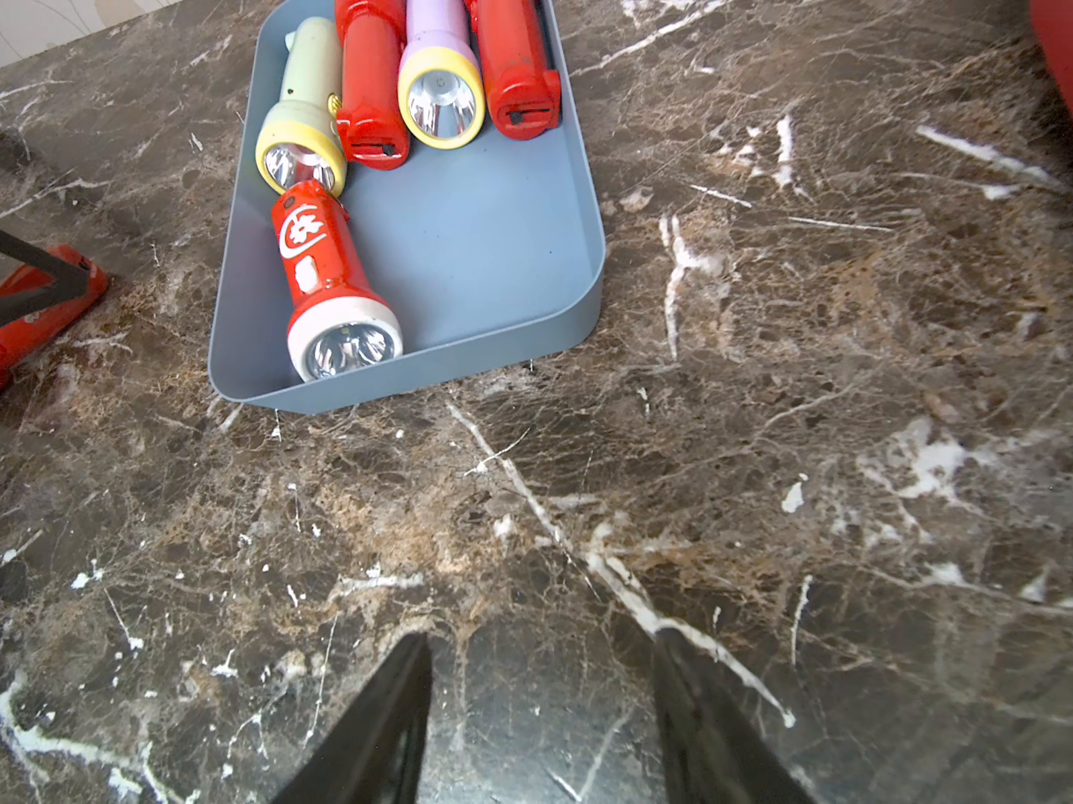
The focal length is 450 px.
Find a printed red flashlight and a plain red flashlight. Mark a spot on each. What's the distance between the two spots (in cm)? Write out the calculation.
Printed red flashlight: at (522, 85), depth ≈ 22.6 cm
Plain red flashlight: at (383, 126), depth ≈ 24.7 cm
Difference in the image plane ≈ 7.7 cm
Depth difference = 24.7 - 22.6 = 2.1 cm
Distance = √(difference in the image plane² + depth difference²) = √(7.7² + 2.1²) = 8.0 cm
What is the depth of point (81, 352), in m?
0.302
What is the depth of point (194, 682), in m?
0.206
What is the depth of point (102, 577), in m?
0.238
